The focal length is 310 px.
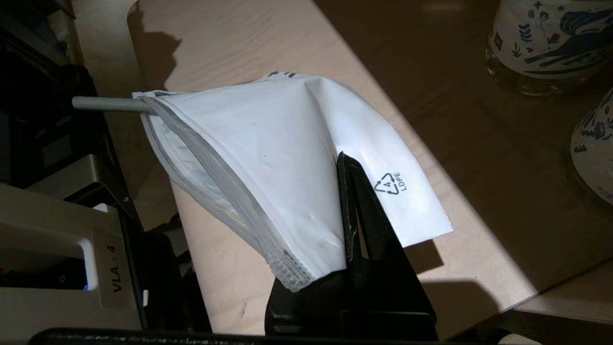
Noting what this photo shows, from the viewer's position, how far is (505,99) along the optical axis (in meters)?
0.22

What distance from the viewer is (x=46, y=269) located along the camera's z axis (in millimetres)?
396

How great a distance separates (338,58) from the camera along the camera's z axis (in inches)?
10.67

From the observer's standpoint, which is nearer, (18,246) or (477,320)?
(477,320)

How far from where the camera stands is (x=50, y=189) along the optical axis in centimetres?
43.8

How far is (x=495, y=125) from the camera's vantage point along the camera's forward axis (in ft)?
0.70

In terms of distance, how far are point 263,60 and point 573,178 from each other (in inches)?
10.17

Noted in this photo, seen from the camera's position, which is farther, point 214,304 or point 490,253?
point 214,304

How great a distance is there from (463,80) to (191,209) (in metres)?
0.24

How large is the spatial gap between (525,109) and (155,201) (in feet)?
4.02

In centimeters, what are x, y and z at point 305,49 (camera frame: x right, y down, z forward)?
(-0.4, -11.4, 28.6)

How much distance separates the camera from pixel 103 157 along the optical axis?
456 millimetres

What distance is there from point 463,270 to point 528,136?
0.10 metres

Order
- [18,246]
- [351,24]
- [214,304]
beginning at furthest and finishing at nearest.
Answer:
[18,246], [351,24], [214,304]

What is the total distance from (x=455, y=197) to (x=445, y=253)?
0.04 meters

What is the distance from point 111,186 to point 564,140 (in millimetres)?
508

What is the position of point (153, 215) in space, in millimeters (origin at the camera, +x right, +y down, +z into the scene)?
(-583, 159, 1152)

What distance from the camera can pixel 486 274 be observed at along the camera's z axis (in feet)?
0.60

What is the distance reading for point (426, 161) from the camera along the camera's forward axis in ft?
0.72

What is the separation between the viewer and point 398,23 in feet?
0.88

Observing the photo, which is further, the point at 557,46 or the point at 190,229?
the point at 190,229

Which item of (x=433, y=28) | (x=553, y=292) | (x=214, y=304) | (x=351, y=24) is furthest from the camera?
(x=351, y=24)

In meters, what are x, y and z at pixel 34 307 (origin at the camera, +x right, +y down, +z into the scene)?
(-0.235, 0.115, 0.262)
